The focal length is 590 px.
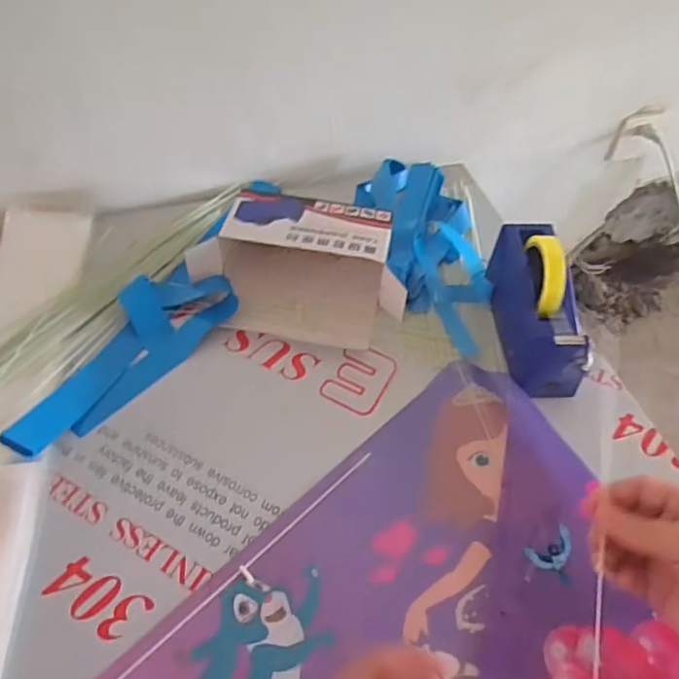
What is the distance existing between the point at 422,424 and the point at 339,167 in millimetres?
487

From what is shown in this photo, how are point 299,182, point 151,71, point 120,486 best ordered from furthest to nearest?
point 299,182 → point 151,71 → point 120,486

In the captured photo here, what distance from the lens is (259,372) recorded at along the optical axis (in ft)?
2.265

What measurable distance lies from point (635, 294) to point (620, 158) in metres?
0.396

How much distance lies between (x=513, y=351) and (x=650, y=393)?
28.13 inches

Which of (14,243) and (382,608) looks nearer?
(382,608)

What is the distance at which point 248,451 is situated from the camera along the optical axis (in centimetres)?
62.2

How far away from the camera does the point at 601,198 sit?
1194 millimetres

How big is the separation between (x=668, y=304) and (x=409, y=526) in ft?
3.586

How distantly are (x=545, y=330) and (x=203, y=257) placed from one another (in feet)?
1.363

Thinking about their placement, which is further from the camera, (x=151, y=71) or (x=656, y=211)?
(x=656, y=211)

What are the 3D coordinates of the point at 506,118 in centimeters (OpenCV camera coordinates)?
(26.9, -35.7, 94.5)

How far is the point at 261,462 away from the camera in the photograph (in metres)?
0.614

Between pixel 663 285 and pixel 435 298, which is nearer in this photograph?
pixel 435 298

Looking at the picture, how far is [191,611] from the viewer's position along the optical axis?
521 millimetres

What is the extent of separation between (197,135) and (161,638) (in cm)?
68.3

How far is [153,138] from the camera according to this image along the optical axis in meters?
0.867

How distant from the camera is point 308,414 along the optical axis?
65.3 cm

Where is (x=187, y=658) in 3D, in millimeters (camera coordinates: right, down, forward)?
(-128, 269, 494)

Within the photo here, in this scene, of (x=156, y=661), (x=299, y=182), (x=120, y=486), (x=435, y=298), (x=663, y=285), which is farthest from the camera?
(x=663, y=285)

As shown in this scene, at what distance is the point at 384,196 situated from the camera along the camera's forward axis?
87.6cm

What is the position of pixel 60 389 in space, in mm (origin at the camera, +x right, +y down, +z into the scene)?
(-311, 56, 654)

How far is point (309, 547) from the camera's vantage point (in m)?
0.556
